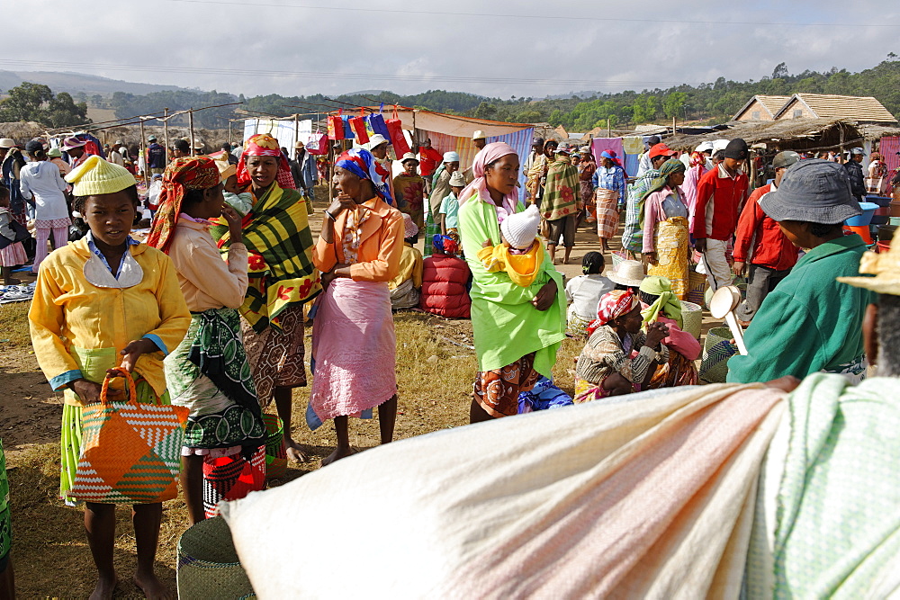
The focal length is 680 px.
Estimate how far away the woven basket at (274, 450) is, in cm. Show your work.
Edges: (274, 414), (277, 479)
Physical size ≈ 36.8 cm
Size in pixels = √((277 - 274)² + (479 - 414)²) = 65 px
Depth = focal length × physical size / size in pixels = 680 × 36.8 / 65 = 385.0 cm
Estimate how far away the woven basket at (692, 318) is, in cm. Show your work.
Edges: (692, 302), (695, 338)
Physical size ≈ 32.7 cm
Size in pixels = √((695 - 692)² + (338 - 302)²) = 36 px
Depth = focal length × physical size / size in pixels = 680 × 32.7 / 36 = 617.7 cm
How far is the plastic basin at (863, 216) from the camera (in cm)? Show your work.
Edges: (844, 224), (878, 206)
Physical size ≈ 43.7 cm
Size in pixels = √((878 - 844)² + (224 - 206)²) = 38 px
Depth = focal length × physical size / size in pixels = 680 × 43.7 / 38 = 782.0 cm
